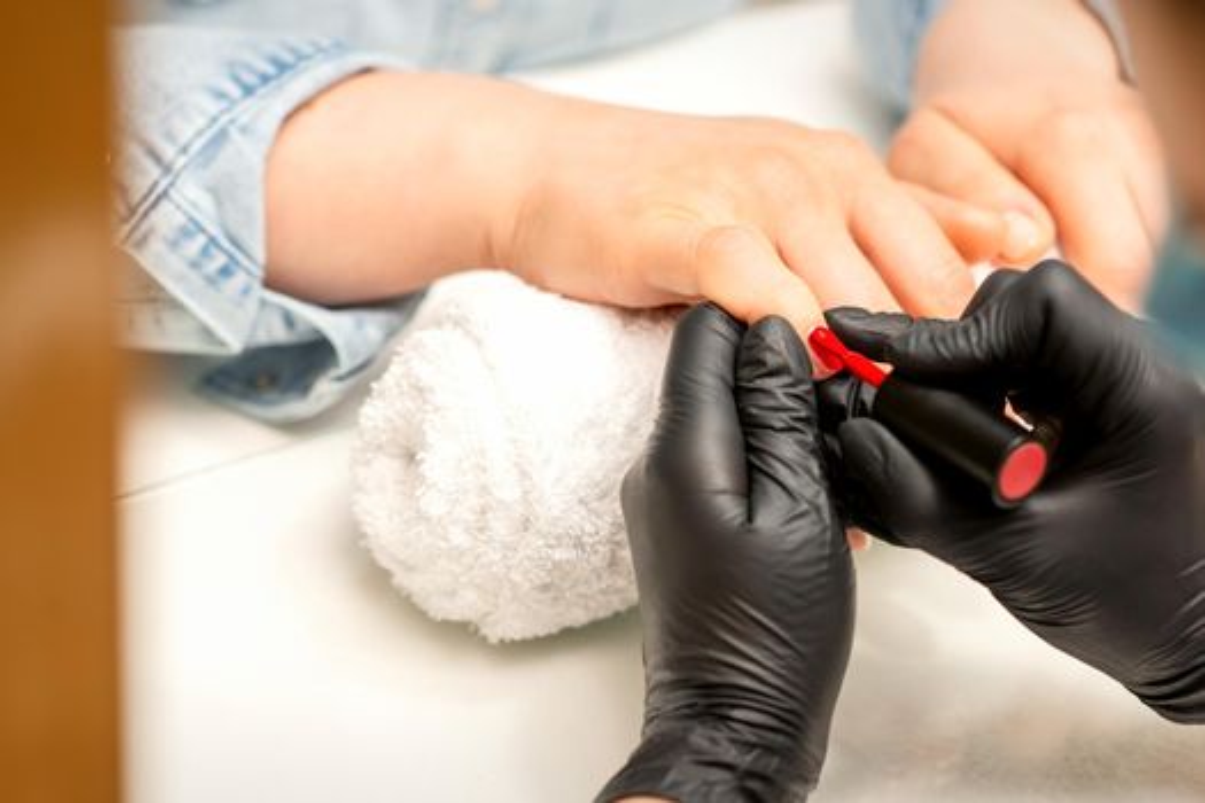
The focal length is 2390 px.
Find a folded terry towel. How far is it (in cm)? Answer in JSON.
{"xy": [510, 453], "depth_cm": 60.1}
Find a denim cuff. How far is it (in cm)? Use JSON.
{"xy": [221, 216], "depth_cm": 68.6}
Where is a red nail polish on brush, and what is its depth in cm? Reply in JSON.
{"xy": [946, 425], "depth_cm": 54.7}
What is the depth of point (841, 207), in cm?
65.7
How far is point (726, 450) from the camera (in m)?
0.565
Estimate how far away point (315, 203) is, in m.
0.692
